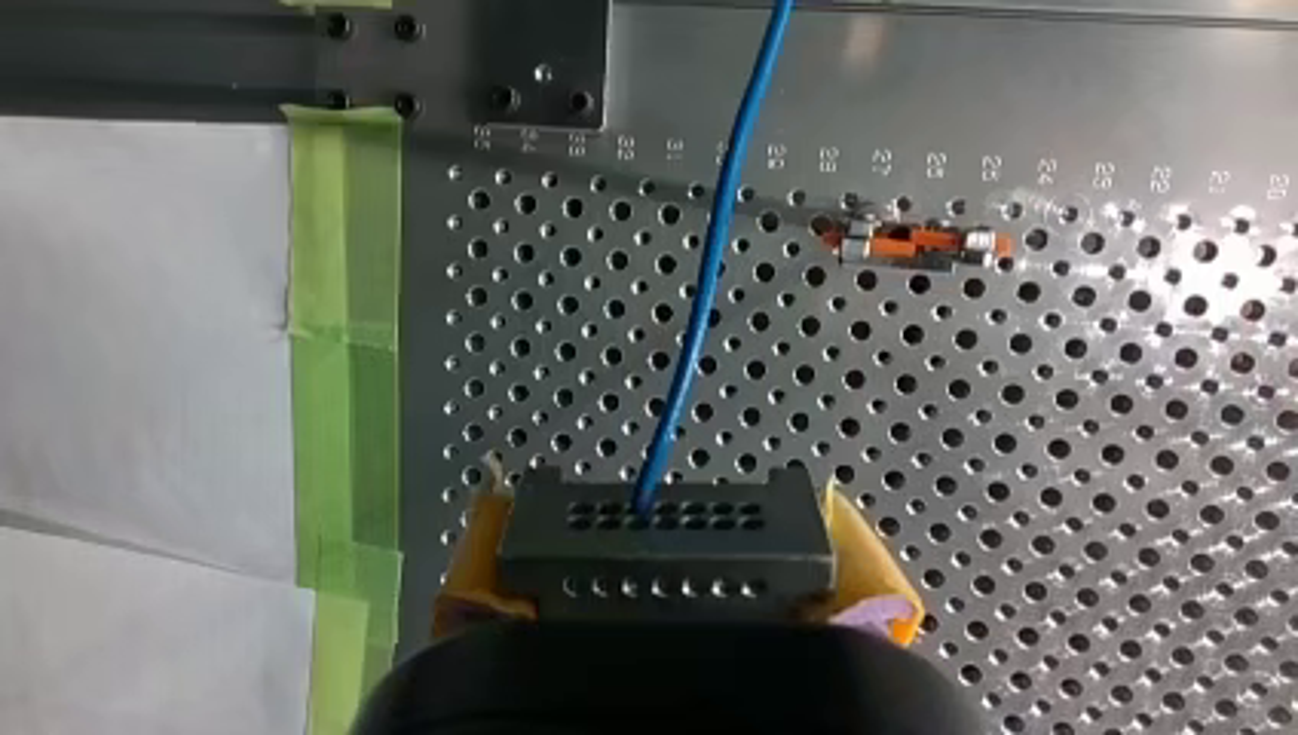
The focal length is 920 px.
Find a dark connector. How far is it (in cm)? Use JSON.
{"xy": [668, 552], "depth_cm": 11.1}
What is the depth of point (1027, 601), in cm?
37.7
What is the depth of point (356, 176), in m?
0.388
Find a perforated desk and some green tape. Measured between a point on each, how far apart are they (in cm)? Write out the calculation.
Perforated desk: pixel (1072, 506), depth ≈ 36.7 cm
Green tape: pixel (344, 307), depth ≈ 40.1 cm
Offset in the image plane ≈ 31.1 cm
Depth offset = 40.1 - 36.7 = 3.4 cm
Total distance = sqrt(offset in the image plane^2 + depth offset^2) = sqrt(31.1^2 + 3.4^2) = 31.3 cm
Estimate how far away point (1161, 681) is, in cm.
37.5
